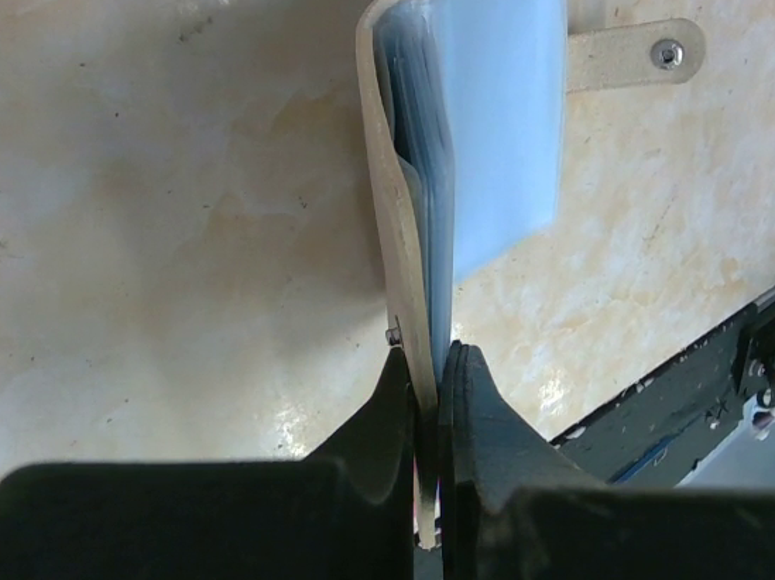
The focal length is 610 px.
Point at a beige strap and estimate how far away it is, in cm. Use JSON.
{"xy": [611, 58], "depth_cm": 21.1}
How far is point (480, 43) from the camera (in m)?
0.163
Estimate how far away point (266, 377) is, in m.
0.181
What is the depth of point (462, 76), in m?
0.163
